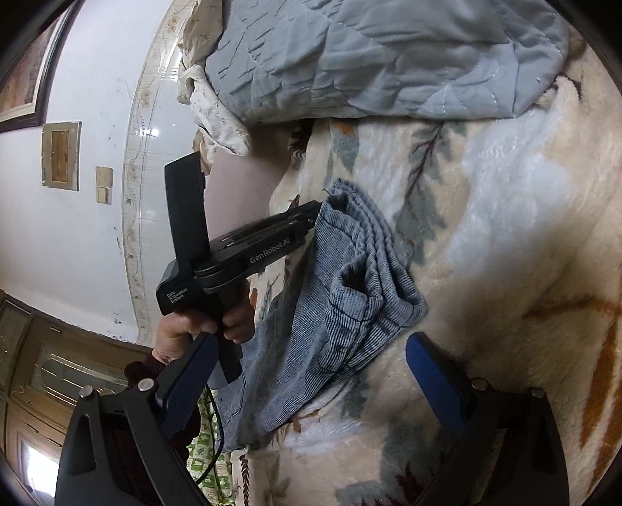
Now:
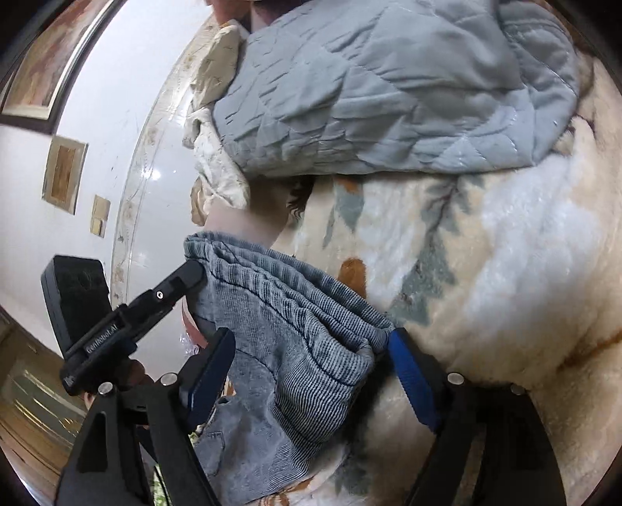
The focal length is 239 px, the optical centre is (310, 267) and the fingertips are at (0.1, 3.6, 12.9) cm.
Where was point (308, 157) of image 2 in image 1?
[303, 104]
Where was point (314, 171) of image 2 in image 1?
[311, 115]
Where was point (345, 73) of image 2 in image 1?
[326, 29]
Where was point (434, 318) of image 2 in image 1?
[428, 258]
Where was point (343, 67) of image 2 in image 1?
[325, 24]
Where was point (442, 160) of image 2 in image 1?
[426, 107]
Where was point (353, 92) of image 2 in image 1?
[336, 47]
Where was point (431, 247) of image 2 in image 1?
[420, 194]
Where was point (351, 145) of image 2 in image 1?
[341, 93]
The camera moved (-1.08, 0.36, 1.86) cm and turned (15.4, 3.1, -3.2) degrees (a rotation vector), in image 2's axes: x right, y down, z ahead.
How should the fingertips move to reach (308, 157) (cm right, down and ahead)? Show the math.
Same point in image 1: (303, 104)
Lens distortion: too large to triangulate
Estimated depth ≈ 24.1 cm
Right of the camera ≈ -0.2 cm
Down from the camera ≈ -12.0 cm
From the fingertips = (right, down, depth) − fingertips = (-0.2, -12.0, 24.1) − (0.1, 3.6, 12.9) = (-0.3, -15.6, 11.2) cm
If I closed now, would that point be between the fingertips? no
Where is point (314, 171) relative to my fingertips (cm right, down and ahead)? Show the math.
Same point in image 1: (311, 115)
Lens distortion: too large to triangulate
Estimated depth ≈ 28.2 cm
Right of the camera ≈ 0.5 cm
Down from the camera ≈ -12.1 cm
From the fingertips = (right, down, depth) − fingertips = (0.5, -12.1, 28.2) − (0.1, 3.6, 12.9) = (0.4, -15.7, 15.3) cm
If I closed now, would that point be between the fingertips? no
